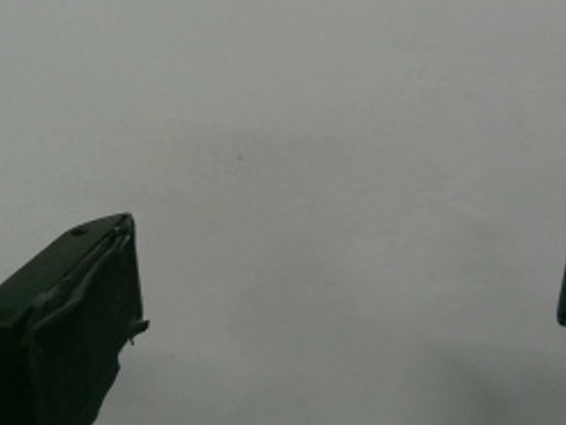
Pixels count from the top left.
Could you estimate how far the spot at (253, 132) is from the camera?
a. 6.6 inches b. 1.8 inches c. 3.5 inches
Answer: a
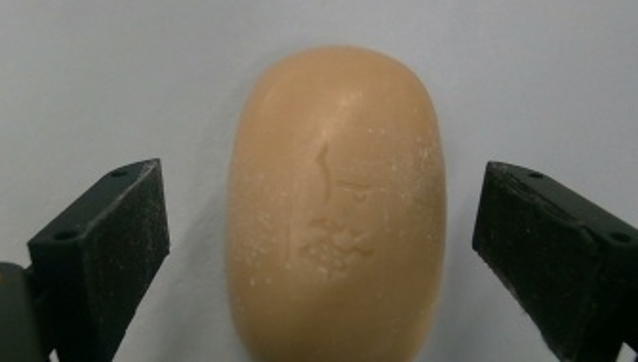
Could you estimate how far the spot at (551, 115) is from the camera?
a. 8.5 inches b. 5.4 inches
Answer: b
